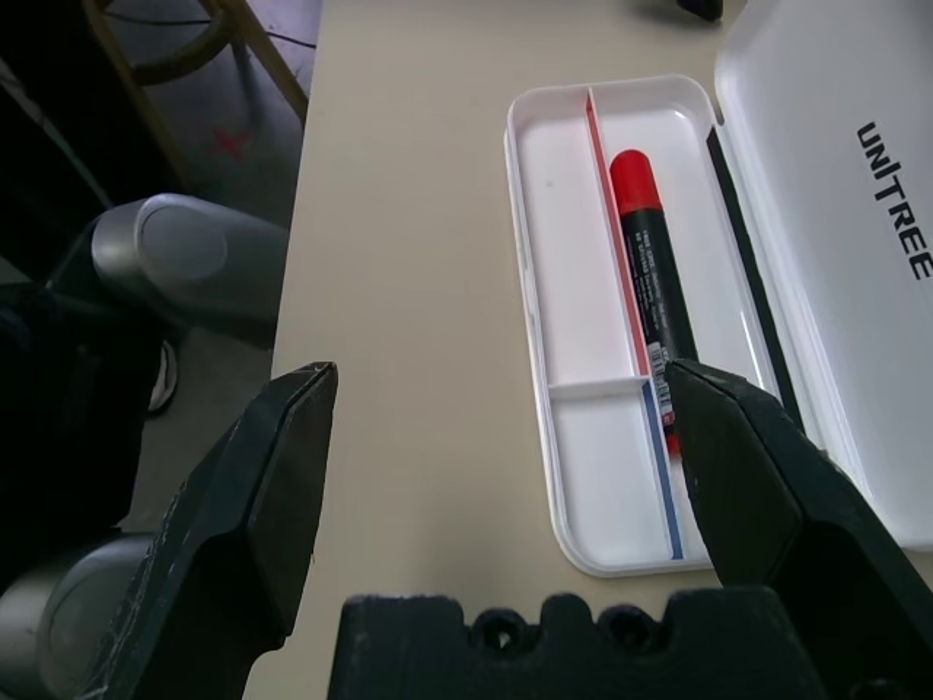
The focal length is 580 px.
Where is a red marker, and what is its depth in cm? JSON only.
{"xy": [659, 295], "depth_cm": 20.6}
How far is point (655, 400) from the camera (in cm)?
19.5
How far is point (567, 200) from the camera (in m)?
0.24
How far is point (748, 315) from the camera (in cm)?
21.1
